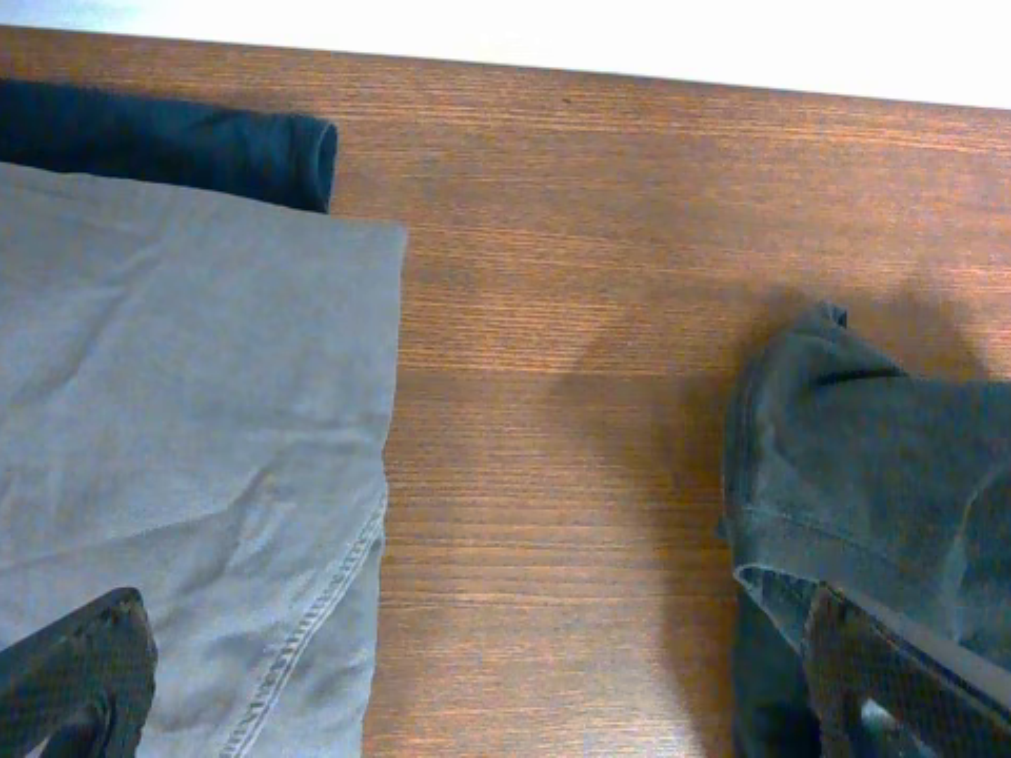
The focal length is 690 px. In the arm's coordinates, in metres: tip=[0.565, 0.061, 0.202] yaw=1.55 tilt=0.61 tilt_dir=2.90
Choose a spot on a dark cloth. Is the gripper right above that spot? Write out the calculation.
Dark cloth: pixel (53, 127)
Spot straight below the gripper: (410, 518)
Offset right in the image ≈ -0.150 m
Offset up in the image ≈ 0.160 m
Image right, in the arm's axes = (cos(yaw), sin(yaw)) = (cos(1.55), sin(1.55)) = (0.021, 1.000)
Image up, in the arm's axes = (-sin(yaw), cos(yaw)) = (-1.000, 0.021)
Move = offset right · image right + offset up · image up = -0.150 · (0.021, 1.000) + 0.160 · (-1.000, 0.021) = (-0.163, -0.147) m
New position = tip + move = (0.565, 0.061) + (-0.163, -0.147) = (0.402, -0.086) m
Length of the move = √((-0.163)² + (-0.147)²) = 0.219 m
Lined up (within 0.02 m)? 0.219 ≥ 0.02, so no
